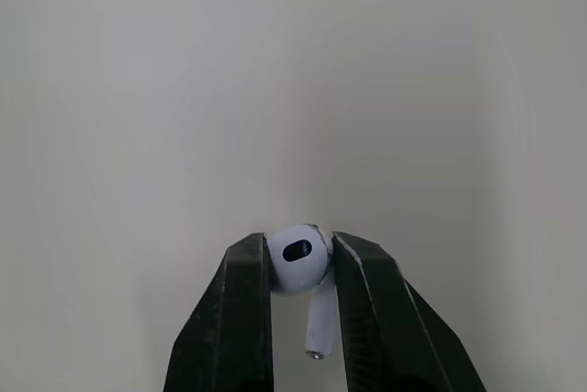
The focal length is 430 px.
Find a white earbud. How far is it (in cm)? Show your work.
Position in the image: (299, 250)
Edge pixels: (297, 226), (317, 358)
Span in pixels = √((317 - 297)² + (358 - 226)²) = 134 px
True span ≈ 3.1 cm
Distance from the camera = focal length · true span / span in pixels = 430 · 3.1 / 134 = 9.9 cm
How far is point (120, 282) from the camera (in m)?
0.105
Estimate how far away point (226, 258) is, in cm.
8.3
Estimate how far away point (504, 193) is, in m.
0.103
